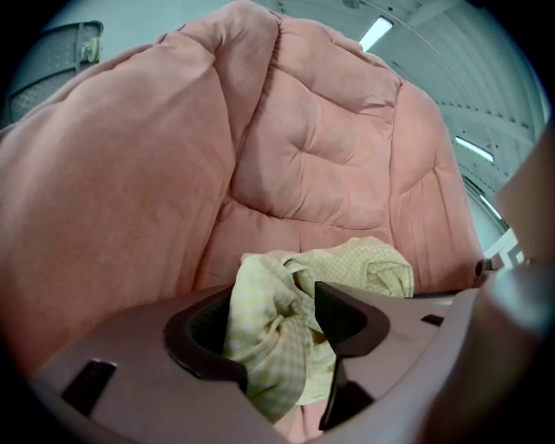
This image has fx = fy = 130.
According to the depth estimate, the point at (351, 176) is 0.265 meters from the camera.
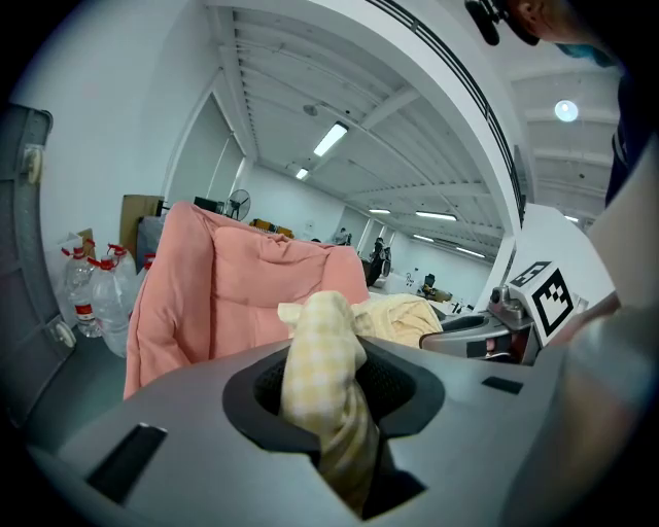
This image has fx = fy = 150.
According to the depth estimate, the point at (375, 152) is 2.565 meters from the camera.
